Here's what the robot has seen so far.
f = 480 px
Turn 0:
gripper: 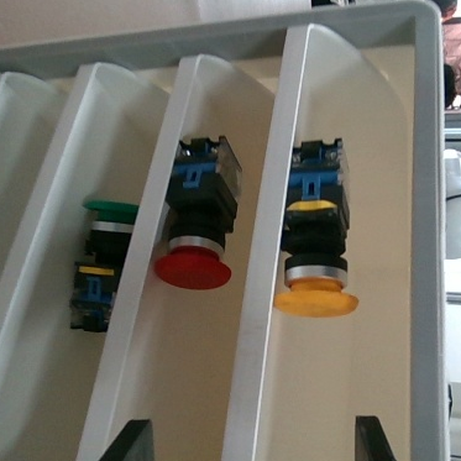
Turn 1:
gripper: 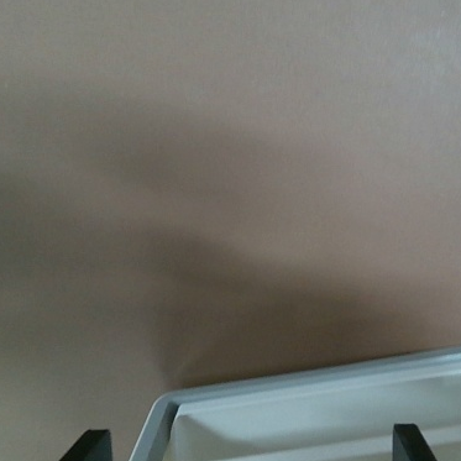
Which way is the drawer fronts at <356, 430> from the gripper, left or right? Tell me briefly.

My answer: right.

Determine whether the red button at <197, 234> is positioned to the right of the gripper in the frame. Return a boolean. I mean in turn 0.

False

